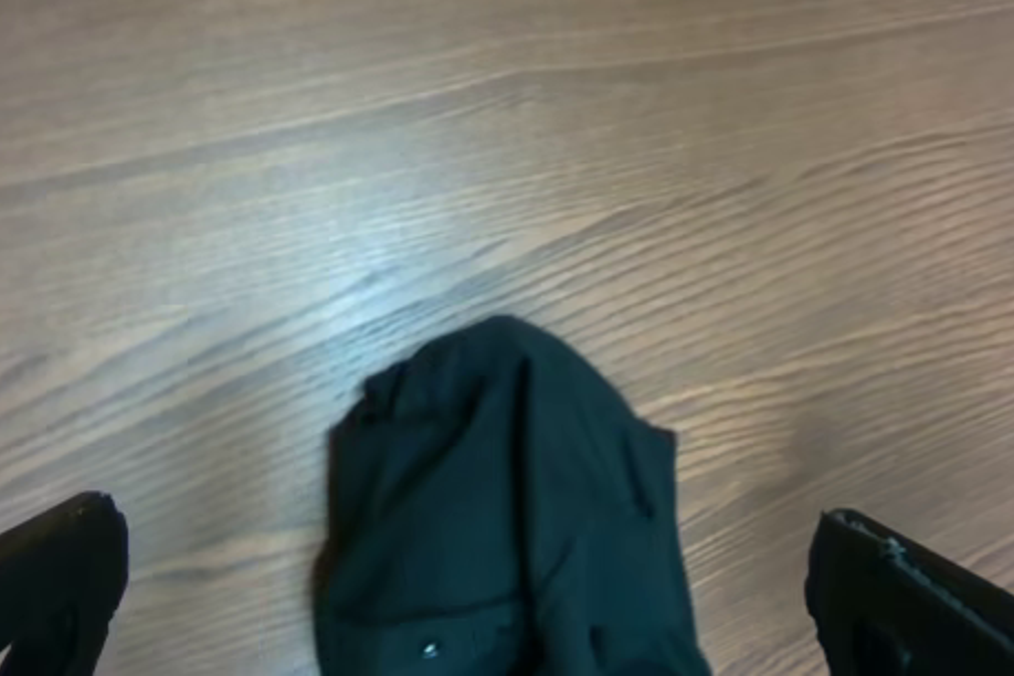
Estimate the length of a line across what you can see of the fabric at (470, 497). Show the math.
True span ≈ 18.6 cm
Edge pixels: (330, 497), (672, 497)
Span in the image = 672 − 330 = 342 px
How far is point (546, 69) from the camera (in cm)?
46.4
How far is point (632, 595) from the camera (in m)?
0.368
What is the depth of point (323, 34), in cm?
43.1
